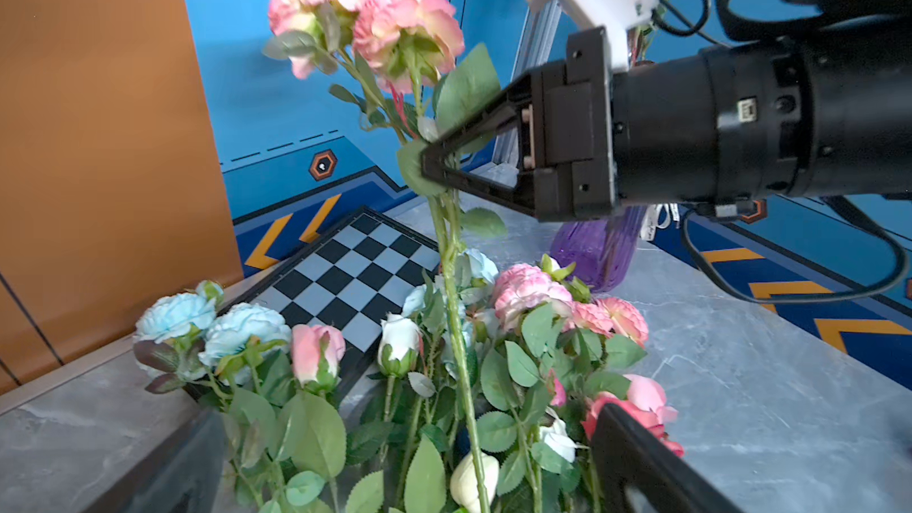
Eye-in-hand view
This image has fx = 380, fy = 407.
Input: Operator check: the pink flower seen at (367,17) left or right of TCP?
Output: For the pink flower seen at (367,17), it's left.
Input: Measure the sideways offset of the chessboard seen at (350,277) from the jaws.
Output: I'd say 0.078 m to the left.
Input: From the fingertips, how far forward (along the gripper axis) is the pink flower seen at (367,17)?
Output: I'd say 0.196 m.
